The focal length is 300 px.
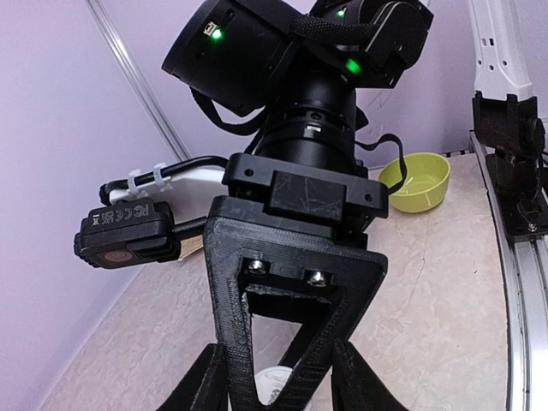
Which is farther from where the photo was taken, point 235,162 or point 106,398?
point 106,398

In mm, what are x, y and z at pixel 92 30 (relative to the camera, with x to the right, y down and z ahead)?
(-498, -478, 621)

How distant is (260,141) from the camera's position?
165 millimetres

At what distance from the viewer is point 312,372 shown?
94 millimetres

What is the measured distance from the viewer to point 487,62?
0.801 feet

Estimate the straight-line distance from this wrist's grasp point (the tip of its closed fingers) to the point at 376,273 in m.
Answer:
0.044

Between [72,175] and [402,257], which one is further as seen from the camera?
[72,175]

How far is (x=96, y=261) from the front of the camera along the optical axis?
141 mm

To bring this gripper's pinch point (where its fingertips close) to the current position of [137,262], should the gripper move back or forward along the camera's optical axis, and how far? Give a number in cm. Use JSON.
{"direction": "forward", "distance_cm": 5.4}

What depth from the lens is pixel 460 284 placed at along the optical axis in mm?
285

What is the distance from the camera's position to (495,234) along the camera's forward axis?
0.308 meters

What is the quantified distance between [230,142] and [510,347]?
73.1 cm

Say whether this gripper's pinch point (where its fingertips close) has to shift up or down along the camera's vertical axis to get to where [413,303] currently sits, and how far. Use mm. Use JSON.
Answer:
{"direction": "down", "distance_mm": 57}

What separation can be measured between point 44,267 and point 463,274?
731 mm

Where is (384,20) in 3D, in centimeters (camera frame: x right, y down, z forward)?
(6.2, -10.5, 14.2)

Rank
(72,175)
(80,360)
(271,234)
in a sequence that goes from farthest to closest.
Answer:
1. (72,175)
2. (80,360)
3. (271,234)

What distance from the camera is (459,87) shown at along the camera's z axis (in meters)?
0.470

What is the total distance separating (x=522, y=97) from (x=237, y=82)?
299 millimetres

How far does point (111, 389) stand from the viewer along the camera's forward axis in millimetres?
376

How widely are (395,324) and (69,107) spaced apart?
771mm

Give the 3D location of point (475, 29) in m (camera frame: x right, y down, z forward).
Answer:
(0.221, -0.194, 0.241)

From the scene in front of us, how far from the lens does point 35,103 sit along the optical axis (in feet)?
1.655

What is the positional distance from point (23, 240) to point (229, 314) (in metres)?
0.625

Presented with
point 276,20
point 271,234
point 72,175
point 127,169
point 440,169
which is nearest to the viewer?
point 271,234

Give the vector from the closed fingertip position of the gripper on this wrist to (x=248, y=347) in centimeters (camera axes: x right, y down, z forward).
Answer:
(-1.0, -0.2, 0.2)

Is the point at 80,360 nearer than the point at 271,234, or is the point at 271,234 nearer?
the point at 271,234

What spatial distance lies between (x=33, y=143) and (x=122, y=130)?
24.4 centimetres
